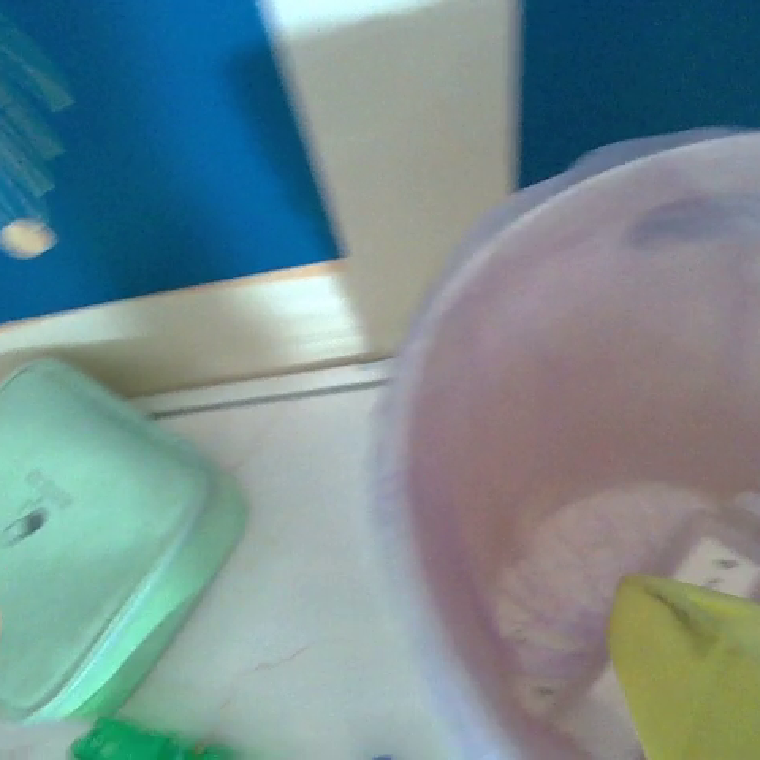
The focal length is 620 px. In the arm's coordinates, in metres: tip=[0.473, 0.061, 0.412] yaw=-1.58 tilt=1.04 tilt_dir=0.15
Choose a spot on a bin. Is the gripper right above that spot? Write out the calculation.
Bin: at (534, 317)
Spot straight below the gripper: (450, 726)
Offset right in the image ≈ 0.070 m
Offset up in the image ≈ 0.157 m
Image right, in the arm's axes = (cos(yaw), sin(yaw)) = (cos(-1.58), sin(-1.58)) = (-0.009, -1.000)
Image up, in the arm's axes = (-sin(yaw), cos(yaw)) = (1.000, -0.009)
Move = offset right · image right + offset up · image up = 0.070 · (-0.009, -1.000) + 0.157 · (1.000, -0.009) = (0.156, -0.071) m
Target = tip + move = (0.473, 0.061) + (0.156, -0.071) = (0.629, -0.010) m
Distance to move = √(0.156² + (-0.071)²) = 0.171 m
Lined up (within 0.02 m)? 0.171 ≥ 0.02, so no
